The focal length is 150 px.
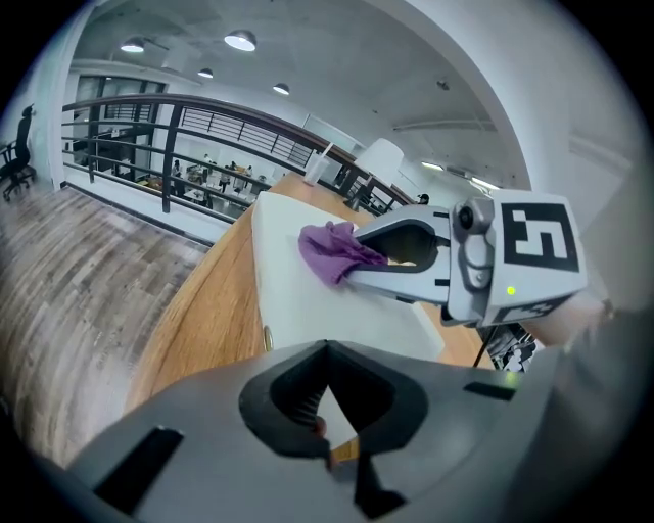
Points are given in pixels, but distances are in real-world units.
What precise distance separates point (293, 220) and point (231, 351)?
191 millimetres

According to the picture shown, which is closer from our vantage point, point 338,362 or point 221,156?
point 338,362

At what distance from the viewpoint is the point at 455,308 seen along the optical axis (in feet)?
0.305

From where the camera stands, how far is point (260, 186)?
0.898 m

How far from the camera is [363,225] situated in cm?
64.8

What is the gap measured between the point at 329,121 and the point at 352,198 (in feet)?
17.713

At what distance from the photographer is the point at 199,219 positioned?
105.0cm

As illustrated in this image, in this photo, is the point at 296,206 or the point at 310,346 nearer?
the point at 310,346

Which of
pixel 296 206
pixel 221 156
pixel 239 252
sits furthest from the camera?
pixel 221 156

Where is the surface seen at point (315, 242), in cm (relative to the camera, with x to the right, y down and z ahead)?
(-1.1, -2.2, 16.2)

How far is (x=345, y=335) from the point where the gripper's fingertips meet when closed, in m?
0.030

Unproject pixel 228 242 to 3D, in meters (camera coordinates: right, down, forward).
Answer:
(-0.150, -0.032, 0.214)

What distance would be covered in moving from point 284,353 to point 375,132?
20.609 feet

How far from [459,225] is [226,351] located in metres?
0.236

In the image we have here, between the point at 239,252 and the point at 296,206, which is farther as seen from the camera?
the point at 296,206

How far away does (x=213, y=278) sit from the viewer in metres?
0.163

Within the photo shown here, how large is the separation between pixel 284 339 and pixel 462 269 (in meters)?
0.154

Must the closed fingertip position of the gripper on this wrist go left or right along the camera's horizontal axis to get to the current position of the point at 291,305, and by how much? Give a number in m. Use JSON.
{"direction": "left", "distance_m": 0.037}

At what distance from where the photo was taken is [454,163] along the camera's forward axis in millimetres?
3520

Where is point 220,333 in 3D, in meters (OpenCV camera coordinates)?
(-0.104, 0.069, 0.127)

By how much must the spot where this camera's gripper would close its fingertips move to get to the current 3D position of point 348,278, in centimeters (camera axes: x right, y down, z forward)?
(1.5, -3.8, 4.1)

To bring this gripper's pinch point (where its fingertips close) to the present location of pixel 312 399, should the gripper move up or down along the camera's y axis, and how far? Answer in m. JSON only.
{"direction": "down", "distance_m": 0.039}

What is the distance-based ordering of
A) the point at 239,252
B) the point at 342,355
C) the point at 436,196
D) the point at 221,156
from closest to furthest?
the point at 342,355
the point at 239,252
the point at 221,156
the point at 436,196

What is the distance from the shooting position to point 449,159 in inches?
140.18

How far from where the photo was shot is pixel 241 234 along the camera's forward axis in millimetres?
241

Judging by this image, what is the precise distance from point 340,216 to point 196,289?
527 mm

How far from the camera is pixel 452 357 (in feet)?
0.940
